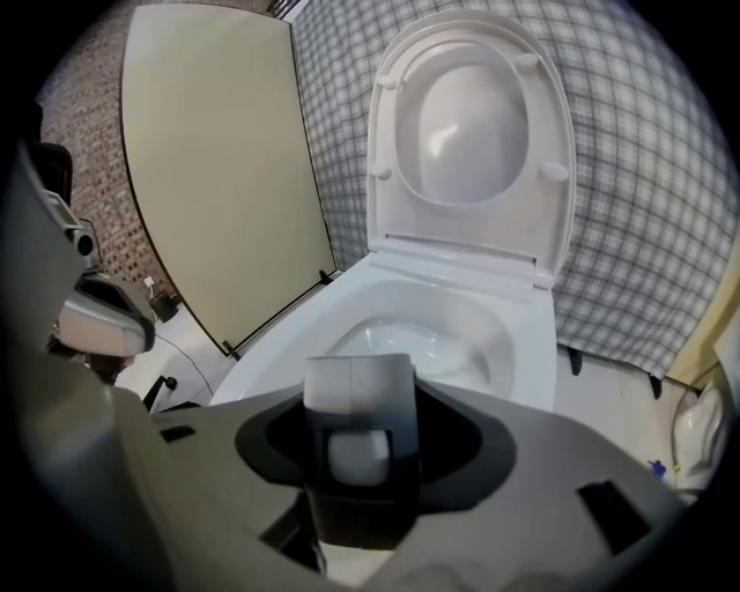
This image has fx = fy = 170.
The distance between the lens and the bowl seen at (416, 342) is 368 mm.
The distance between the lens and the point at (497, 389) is 163 mm.
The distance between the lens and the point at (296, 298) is 1022 mm.
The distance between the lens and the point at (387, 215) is 357 mm.
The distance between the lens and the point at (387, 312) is 366 mm.
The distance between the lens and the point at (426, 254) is 317 mm.
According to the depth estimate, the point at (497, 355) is 198 mm from the camera.
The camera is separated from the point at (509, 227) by 230 mm.
